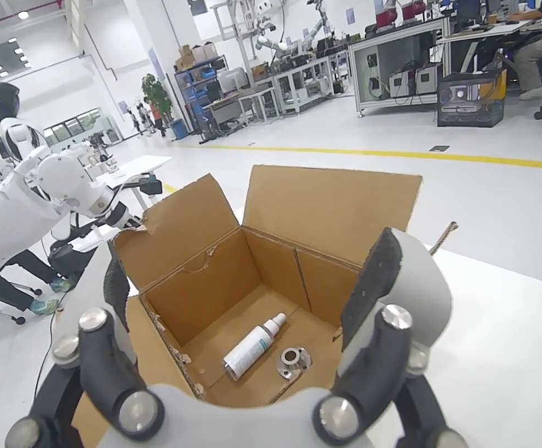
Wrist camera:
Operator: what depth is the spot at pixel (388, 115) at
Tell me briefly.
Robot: The estimated depth of the spot at pixel (388, 115) from the camera is 3.34 metres.
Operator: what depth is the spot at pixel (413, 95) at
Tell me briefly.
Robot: The estimated depth of the spot at pixel (413, 95) from the camera is 3.06 metres.
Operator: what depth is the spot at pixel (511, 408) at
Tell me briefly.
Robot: The estimated depth of the spot at pixel (511, 408) from the camera is 0.30 metres.
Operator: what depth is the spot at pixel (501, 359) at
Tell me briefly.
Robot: The estimated depth of the spot at pixel (501, 359) from the camera is 0.35 metres.
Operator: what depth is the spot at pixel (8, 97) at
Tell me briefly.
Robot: The estimated depth of the spot at pixel (8, 97) from the camera is 1.45 metres.
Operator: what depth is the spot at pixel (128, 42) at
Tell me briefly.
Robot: The estimated depth of the spot at pixel (128, 42) from the camera is 6.33 metres.
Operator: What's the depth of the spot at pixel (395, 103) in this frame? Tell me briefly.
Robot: From the viewpoint of this photo, the spot at pixel (395, 103) is 3.23 metres away.
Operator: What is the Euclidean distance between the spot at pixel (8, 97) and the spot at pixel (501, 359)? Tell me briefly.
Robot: Between the spot at pixel (8, 97) and the spot at pixel (501, 359), the distance is 2.43 metres.
